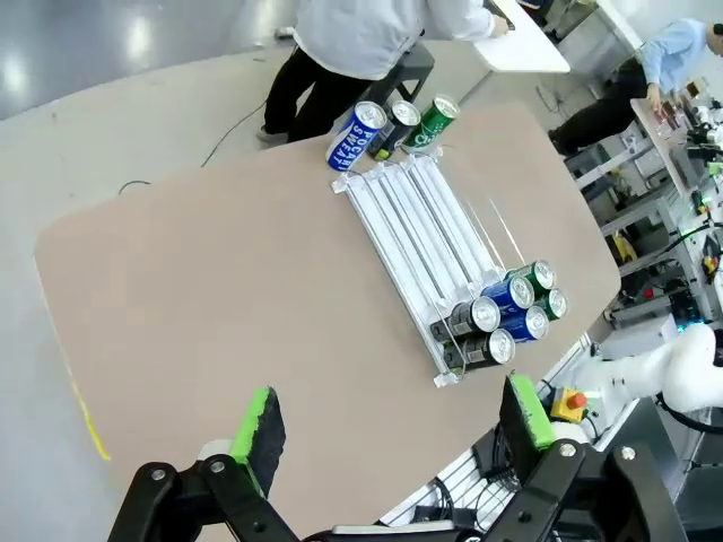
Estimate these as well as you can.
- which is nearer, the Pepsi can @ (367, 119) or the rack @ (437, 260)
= Pepsi can
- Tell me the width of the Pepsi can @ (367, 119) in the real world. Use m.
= 0.046
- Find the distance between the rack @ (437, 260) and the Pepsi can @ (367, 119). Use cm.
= 27.3
